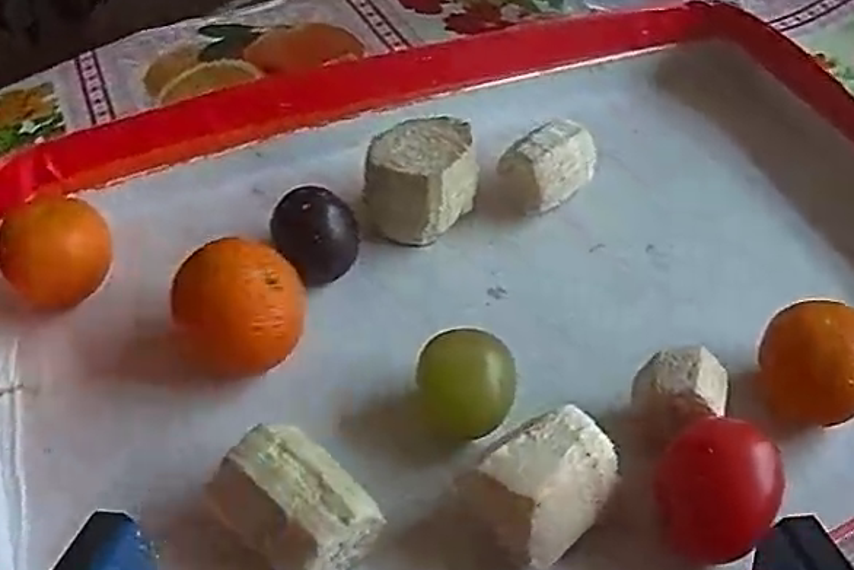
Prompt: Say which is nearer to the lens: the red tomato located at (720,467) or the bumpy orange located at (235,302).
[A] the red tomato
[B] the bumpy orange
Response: A

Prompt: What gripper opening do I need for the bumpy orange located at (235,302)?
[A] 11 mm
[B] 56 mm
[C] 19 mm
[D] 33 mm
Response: D

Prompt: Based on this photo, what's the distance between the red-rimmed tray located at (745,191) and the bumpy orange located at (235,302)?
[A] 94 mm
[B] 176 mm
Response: B

